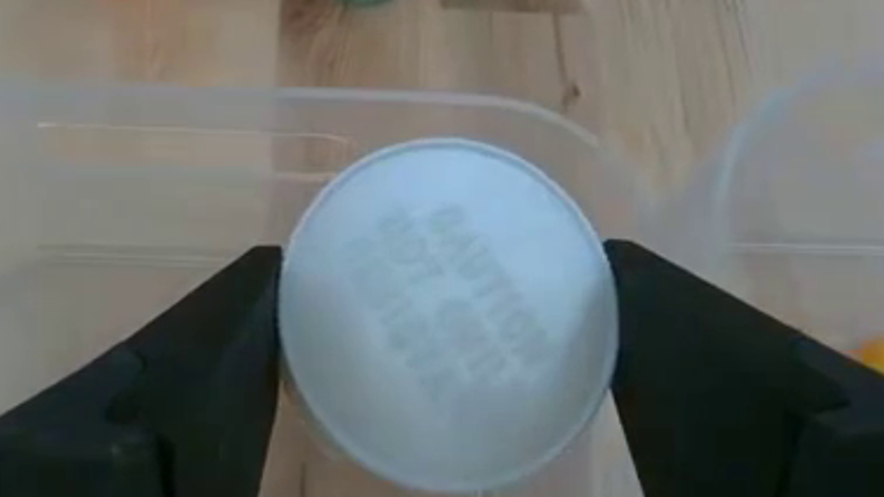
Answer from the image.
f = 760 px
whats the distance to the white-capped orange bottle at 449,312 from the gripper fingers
1.6 centimetres.
